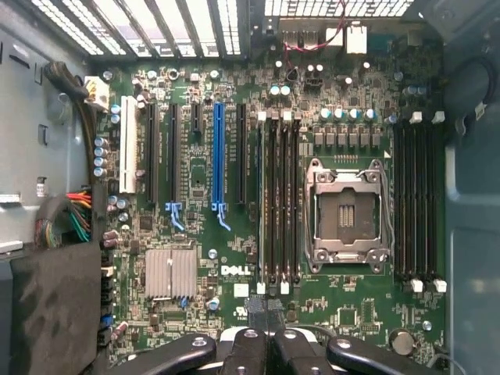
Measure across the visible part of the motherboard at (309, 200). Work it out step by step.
Real size ~ 30.2 cm
Edges: (108, 202), (441, 199)
Size in the image = sqrt((441 - 108)**2 + (202 - 199)**2) = 333 px
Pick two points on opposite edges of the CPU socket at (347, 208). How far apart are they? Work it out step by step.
Real size ~ 8.3 cm
Edges: (347, 169), (347, 262)
Size in the image = 262 - 169 = 93 px
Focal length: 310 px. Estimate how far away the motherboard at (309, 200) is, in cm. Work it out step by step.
Distance from the camera = focal length * real size / size in the image = 310 * 30.2 / 333 = 28.1 cm
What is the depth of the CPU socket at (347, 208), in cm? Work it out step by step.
Distance from the camera = focal length * real size / size in the image = 310 * 8.3 / 93 = 27.7 cm
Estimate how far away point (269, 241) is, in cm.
27.7
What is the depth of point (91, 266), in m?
0.24
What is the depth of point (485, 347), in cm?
23.3
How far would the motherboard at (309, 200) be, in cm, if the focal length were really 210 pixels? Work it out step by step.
Distance from the camera = focal length * real size / size in the image = 210 * 30.2 / 333 = 19.0 cm
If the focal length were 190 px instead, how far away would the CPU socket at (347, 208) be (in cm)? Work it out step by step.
Distance from the camera = focal length * real size / size in the image = 190 * 8.3 / 93 = 17.0 cm
